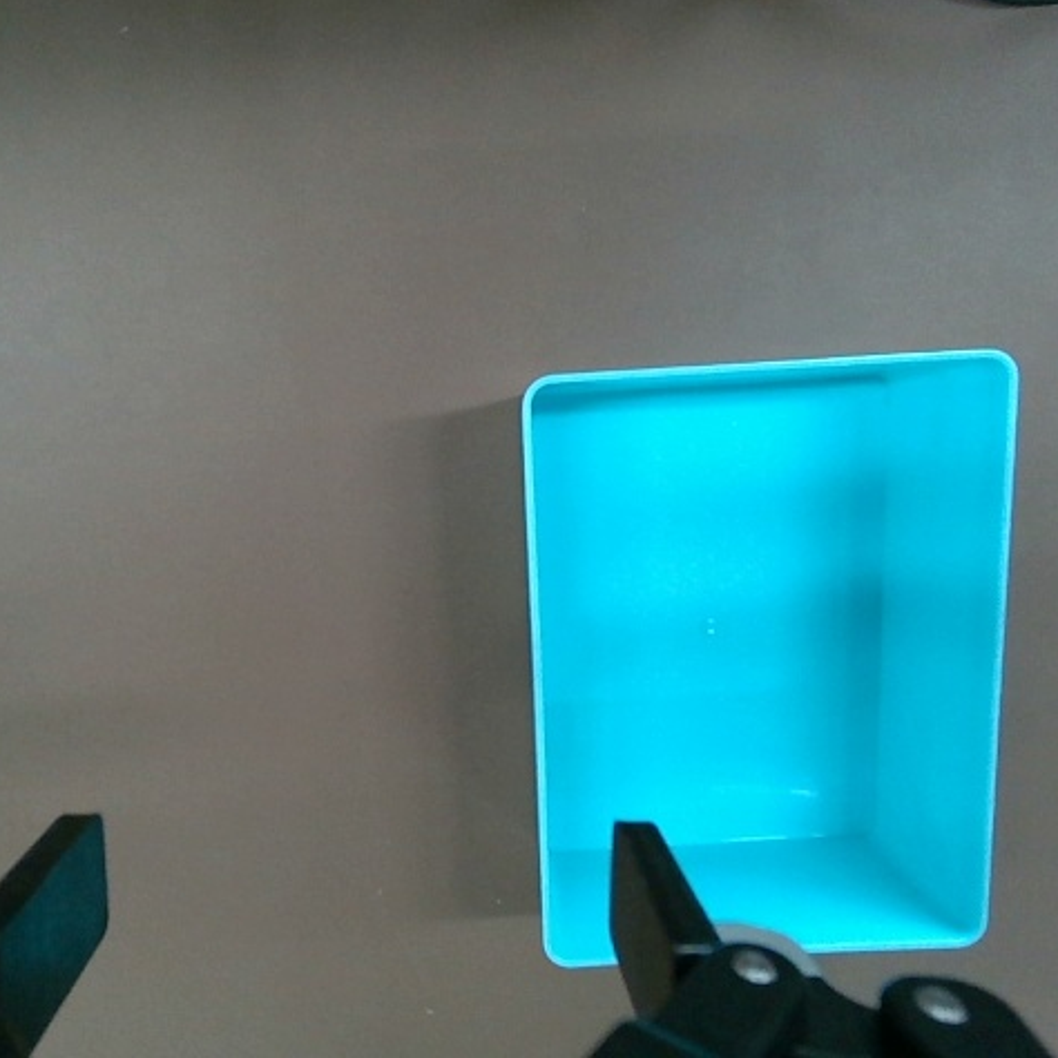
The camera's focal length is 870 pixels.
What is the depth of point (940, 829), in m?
0.48
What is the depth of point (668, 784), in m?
0.55
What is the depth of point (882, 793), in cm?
54.1
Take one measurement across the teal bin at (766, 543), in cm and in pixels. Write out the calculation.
Real span: about 25.1 cm
Opposite edges: (535, 667), (1001, 649)
Span in pixels = sqrt((1001 - 535)^2 + (667 - 649)^2) = 466 px
